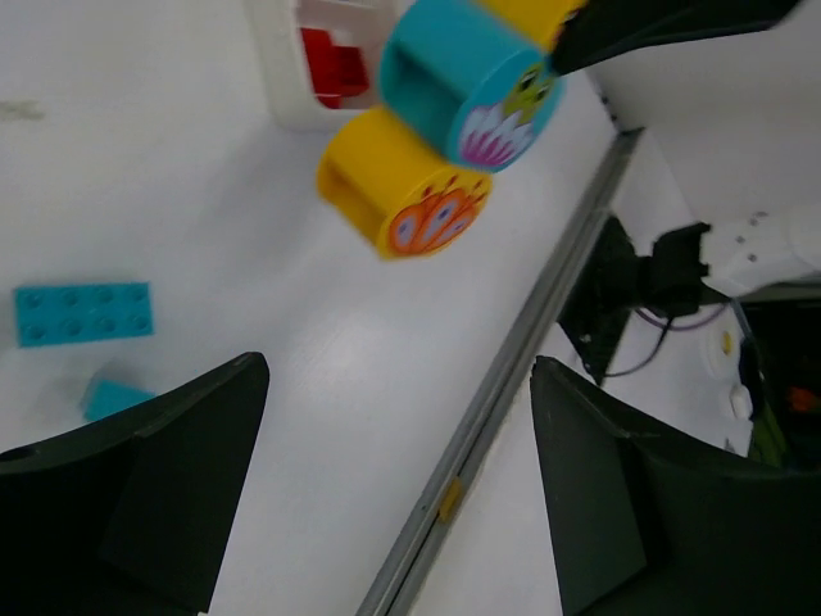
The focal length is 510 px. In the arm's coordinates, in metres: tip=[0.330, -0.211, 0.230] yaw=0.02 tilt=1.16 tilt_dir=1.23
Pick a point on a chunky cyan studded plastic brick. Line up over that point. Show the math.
Chunky cyan studded plastic brick: at (55, 315)
Going straight down, the gripper lands at: (186, 378)
Gap right in the picture: about -0.073 m
Gap up in the picture: about 0.031 m
Picture right, in the arm's axes = (cos(yaw), sin(yaw)) = (cos(0.02), sin(0.02)) = (1.000, 0.020)
Picture up, in the arm's axes = (-sin(yaw), cos(yaw)) = (-0.020, 1.000)
Move = gap right * picture right + gap up * picture up = -0.073 * (1.000, 0.020) + 0.031 * (-0.020, 1.000) = (-0.074, 0.030) m
Target = tip + move = (0.330, -0.211) + (-0.074, 0.030) = (0.256, -0.181) m
Distance to move = sqrt((-0.074)^2 + 0.030^2) = 0.080 m
Lined up to begin with (within 0.02 m)? 0.080 >= 0.02, so no
